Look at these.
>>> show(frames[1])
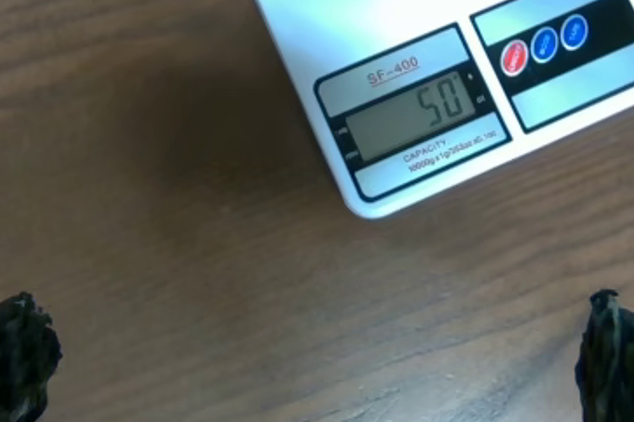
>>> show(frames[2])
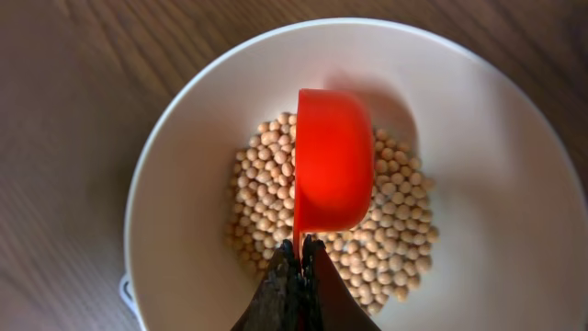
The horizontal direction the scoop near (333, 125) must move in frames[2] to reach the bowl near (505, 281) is right.
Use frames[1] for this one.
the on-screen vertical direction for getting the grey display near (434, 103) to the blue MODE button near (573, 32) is up
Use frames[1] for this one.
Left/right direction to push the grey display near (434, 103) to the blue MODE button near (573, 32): right.
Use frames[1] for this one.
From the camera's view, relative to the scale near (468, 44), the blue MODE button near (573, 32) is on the right.
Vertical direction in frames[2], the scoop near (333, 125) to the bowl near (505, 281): down.
